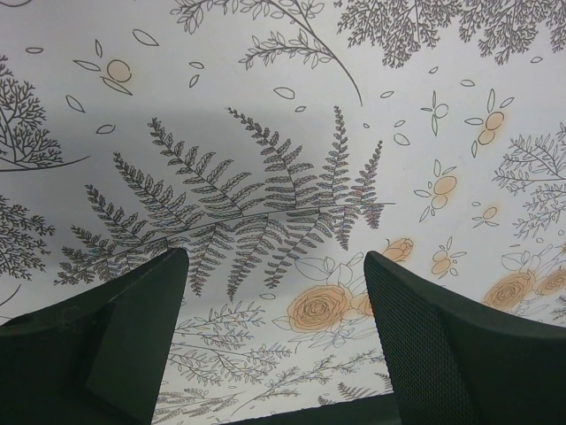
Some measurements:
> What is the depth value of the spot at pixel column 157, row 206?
14.6 centimetres
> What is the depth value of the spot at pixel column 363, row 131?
14.9 centimetres
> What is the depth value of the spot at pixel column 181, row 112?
12.7 centimetres
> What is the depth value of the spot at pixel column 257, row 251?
17.2 centimetres
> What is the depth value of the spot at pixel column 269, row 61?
12.5 centimetres
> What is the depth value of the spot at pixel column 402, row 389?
10.4 centimetres
